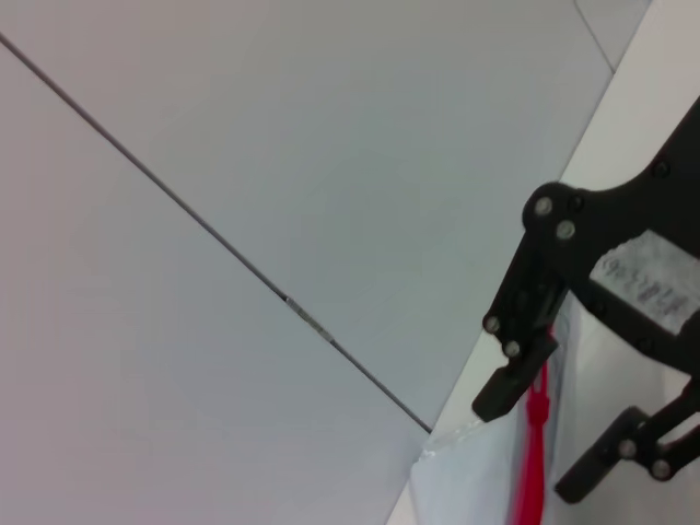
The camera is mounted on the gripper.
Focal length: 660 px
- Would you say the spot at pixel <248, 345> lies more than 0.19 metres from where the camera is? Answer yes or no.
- Yes.
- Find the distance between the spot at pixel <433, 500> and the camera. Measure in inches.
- 17.3 inches.
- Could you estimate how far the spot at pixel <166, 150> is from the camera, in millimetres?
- 363 millimetres.
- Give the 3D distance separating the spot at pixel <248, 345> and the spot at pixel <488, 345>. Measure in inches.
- 7.9 inches.
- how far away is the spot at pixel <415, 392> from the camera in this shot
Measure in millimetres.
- 473 millimetres.
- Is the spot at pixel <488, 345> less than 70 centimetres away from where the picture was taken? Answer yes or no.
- Yes.
